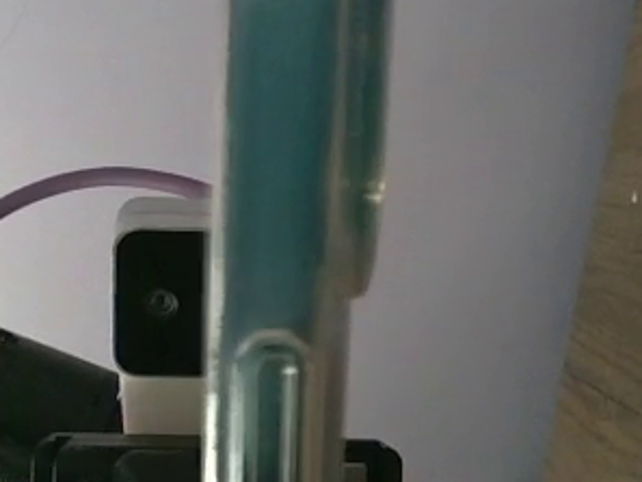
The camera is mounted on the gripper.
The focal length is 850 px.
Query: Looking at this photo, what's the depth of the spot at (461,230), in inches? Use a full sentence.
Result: Along the camera's viewing axis, the spot at (461,230) is 25.4 inches out.
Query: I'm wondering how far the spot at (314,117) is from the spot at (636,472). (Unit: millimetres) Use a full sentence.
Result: The straight-line distance between the spot at (636,472) and the spot at (314,117) is 462 millimetres.
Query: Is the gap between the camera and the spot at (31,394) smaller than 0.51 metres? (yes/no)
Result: yes
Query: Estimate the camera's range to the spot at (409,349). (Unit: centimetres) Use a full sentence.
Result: The z-distance from the camera to the spot at (409,349) is 65.5 centimetres.
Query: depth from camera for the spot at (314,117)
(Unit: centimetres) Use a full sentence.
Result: The distance between the lens and the spot at (314,117) is 7.0 centimetres.
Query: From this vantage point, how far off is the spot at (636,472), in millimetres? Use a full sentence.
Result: The z-distance from the camera to the spot at (636,472) is 476 millimetres.
